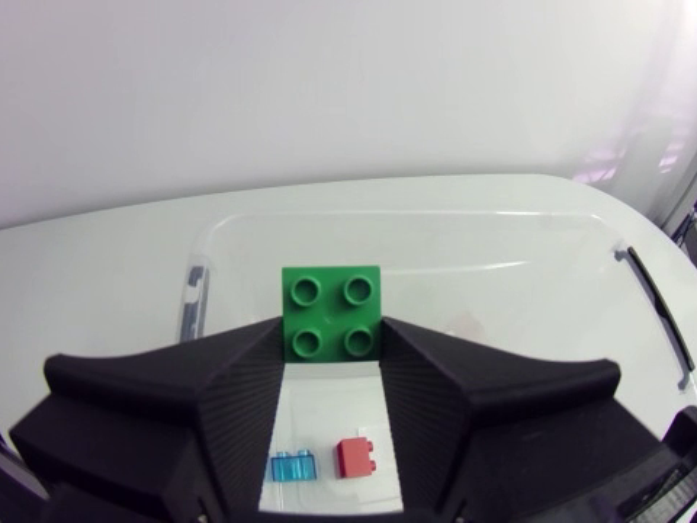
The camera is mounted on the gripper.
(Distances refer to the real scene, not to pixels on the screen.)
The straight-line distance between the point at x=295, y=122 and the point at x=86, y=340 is 0.36 meters.
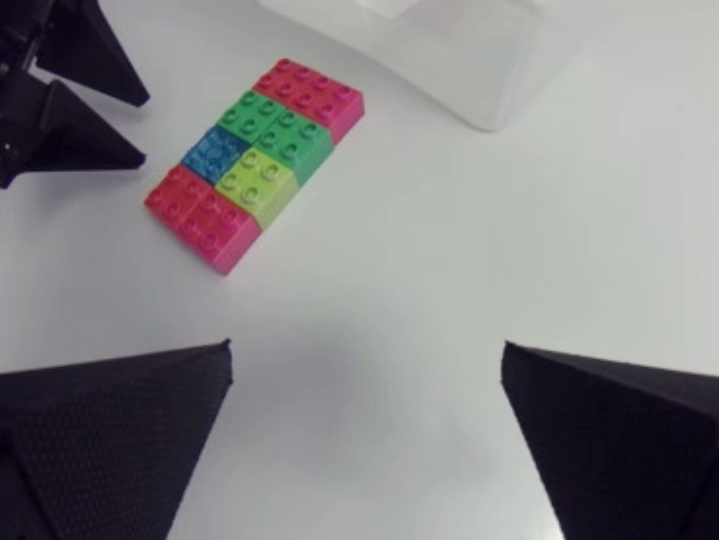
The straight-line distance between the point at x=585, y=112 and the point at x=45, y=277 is 0.37 meters.
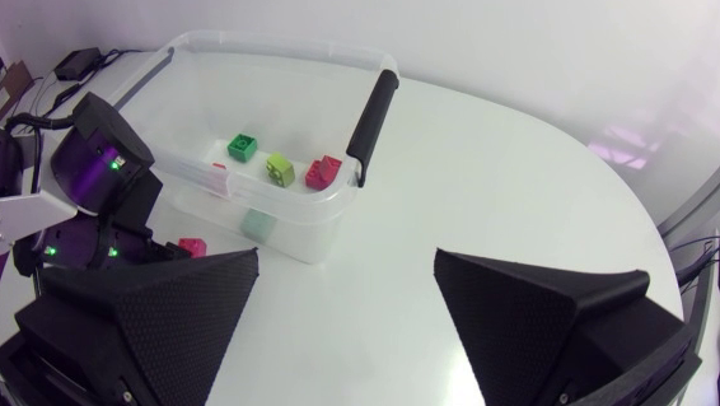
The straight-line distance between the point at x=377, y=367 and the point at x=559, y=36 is 0.59 meters.
